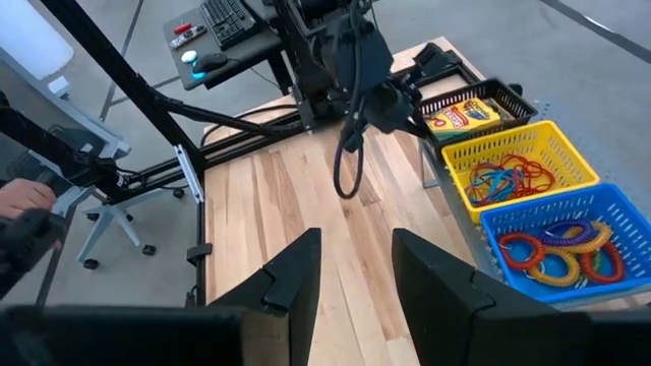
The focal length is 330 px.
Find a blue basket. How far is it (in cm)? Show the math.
Position in the image: (597, 202)
Edges: (559, 194), (582, 298)
Apparent size = sqrt((582 - 559)^2 + (298 - 194)^2) = 107 px
Real size: about 11.5 cm
Distance = focal length * real size / apparent size = 330 * 11.5 / 107 = 35.5 cm
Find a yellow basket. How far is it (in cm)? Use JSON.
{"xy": [536, 140], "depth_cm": 46.4}
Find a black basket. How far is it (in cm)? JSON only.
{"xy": [491, 89], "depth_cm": 54.9}
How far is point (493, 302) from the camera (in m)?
0.06
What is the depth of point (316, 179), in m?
0.78
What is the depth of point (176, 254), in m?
1.85
